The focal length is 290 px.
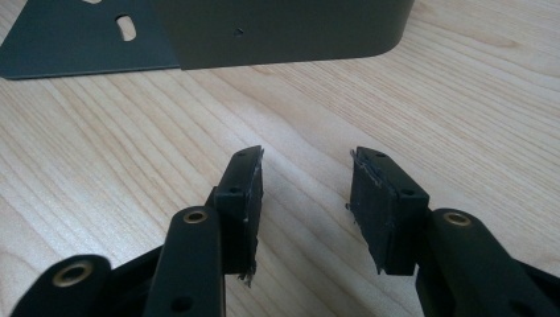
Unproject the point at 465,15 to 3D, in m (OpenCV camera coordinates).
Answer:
(0.104, -0.080, 0.159)

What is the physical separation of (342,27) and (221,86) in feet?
0.207

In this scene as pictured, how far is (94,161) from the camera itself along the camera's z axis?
0.404ft

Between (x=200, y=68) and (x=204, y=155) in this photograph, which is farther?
(x=200, y=68)

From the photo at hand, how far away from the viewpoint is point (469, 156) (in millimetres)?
118

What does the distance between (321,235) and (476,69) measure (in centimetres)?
11.4

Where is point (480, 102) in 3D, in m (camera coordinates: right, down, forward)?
(0.092, -0.026, 0.131)

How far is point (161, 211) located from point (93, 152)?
0.148ft

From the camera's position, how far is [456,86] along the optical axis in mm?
136

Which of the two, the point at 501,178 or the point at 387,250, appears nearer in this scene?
the point at 387,250

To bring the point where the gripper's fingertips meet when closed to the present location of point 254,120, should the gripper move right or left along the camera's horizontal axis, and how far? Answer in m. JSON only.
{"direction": "left", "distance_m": 0.020}

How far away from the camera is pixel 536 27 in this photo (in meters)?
0.153

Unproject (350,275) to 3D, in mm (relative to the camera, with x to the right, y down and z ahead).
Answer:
(24, 40, 98)

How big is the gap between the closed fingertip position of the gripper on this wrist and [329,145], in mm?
20

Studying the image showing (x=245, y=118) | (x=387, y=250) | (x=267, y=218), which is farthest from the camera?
(x=245, y=118)

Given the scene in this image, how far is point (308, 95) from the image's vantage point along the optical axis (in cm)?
13.6

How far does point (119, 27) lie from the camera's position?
6.40 inches

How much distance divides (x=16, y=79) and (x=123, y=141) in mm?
77

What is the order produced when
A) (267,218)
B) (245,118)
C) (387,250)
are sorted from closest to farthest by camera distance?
(387,250) < (267,218) < (245,118)

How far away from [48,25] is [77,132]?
0.084 metres

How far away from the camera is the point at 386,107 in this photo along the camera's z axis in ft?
0.431

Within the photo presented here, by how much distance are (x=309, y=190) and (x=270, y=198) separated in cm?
1.6

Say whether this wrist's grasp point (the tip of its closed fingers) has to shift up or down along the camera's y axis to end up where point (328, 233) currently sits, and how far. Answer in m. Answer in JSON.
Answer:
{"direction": "down", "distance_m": 0.021}

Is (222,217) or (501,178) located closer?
(222,217)

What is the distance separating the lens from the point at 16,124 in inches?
5.27

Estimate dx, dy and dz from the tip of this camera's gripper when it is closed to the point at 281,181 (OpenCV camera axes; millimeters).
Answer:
(-8, 3, 3)

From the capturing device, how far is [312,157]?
0.120m
